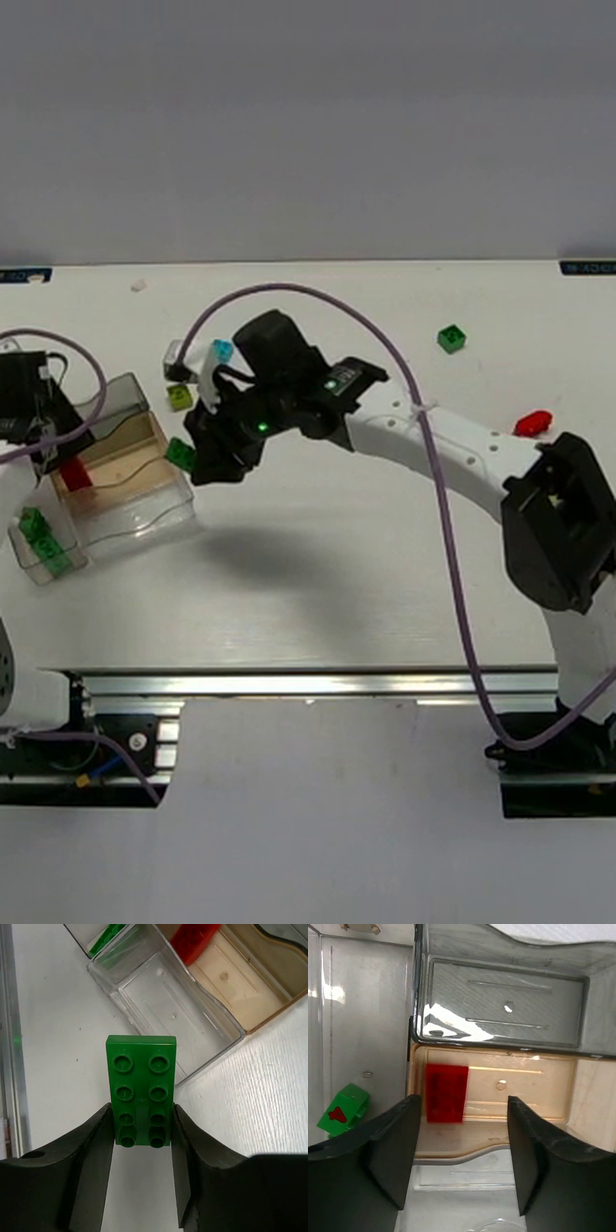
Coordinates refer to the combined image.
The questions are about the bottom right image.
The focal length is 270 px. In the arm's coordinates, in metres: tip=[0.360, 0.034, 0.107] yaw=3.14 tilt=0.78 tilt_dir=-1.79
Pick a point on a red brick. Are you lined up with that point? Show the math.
Red brick: at (447, 1093)
Spot straight below the gripper: (449, 1081)
Gap right in the image ≈ -0.001 m
Gap up in the image ≈ -0.010 m
Image right, in the arm's axes = (cos(yaw), sin(yaw)) = (cos(3.14), sin(3.14)) = (-1.000, 0.002)
Image up, in the arm's axes = (-sin(yaw), cos(yaw)) = (-0.002, -1.000)
Move = gap right × image right + gap up × image up = -0.001 × (-1.000, 0.002) + (-0.010) × (-0.002, -1.000) = (0.001, 0.010) m
Target = tip + move = (0.360, 0.034) + (0.001, 0.010) = (0.361, 0.044) m
Length of the move = √(0.001² + 0.010²) = 0.010 m
Lined up (within 0.02 m)? 0.010 < 0.02, so yes
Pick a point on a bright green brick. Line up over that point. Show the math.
Bright green brick: at (343, 1110)
Spot straight below the gripper: (449, 1081)
Gap right in the image ≈ -0.080 m
Gap up in the image ≈ -0.018 m
Image right, in the arm's axes = (cos(yaw), sin(yaw)) = (cos(3.14), sin(3.14)) = (-1.000, 0.002)
Image up, in the arm's axes = (-sin(yaw), cos(yaw)) = (-0.002, -1.000)
Move = gap right × image right + gap up × image up = -0.080 × (-1.000, 0.002) + (-0.018) × (-0.002, -1.000) = (0.080, 0.018) m
Target = tip + move = (0.360, 0.034) + (0.080, 0.018) = (0.440, 0.052) m
Length of the move = √(0.080² + 0.018²) = 0.082 m
Lined up already (within 0.02 m)? 0.082 ≥ 0.02, so no
